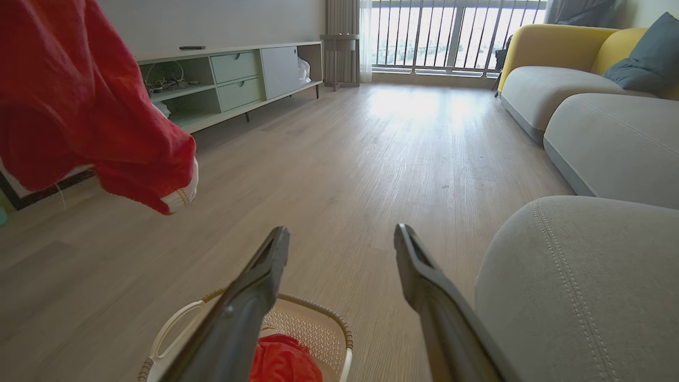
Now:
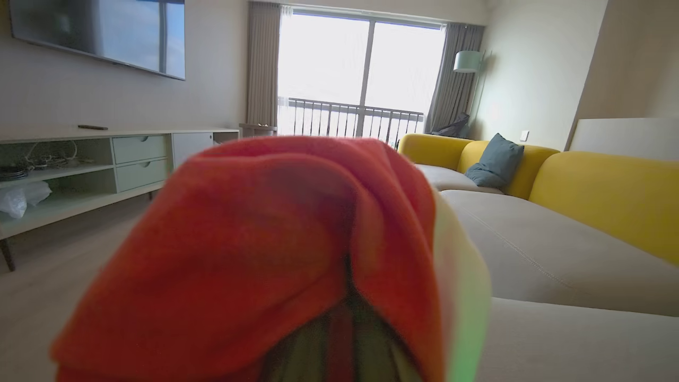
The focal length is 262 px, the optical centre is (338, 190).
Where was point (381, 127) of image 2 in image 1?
[486, 20]
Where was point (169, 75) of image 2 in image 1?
out of view
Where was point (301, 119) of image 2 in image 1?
[386, 21]
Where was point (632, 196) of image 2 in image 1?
out of view
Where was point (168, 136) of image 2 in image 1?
[257, 52]
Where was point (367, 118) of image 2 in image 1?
[468, 10]
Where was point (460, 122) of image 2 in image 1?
[602, 5]
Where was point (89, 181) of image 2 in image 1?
[198, 101]
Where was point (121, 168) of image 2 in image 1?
[222, 88]
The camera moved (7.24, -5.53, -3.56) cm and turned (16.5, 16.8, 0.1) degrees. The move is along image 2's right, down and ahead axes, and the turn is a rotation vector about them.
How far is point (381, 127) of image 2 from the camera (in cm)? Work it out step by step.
Match in image 1: (486, 20)
Lens distortion: small
With the camera's turn undone = (486, 20) rotated by (-16.5, -16.8, -0.1) degrees = (385, 124)
Disparity in x = 385 − 381 = 4 px, too small to triangulate
Estimated depth ≈ 359.0 cm
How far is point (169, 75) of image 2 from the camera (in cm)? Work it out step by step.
Match in image 1: out of view, so can't triangulate
Estimated depth ≈ 187.2 cm
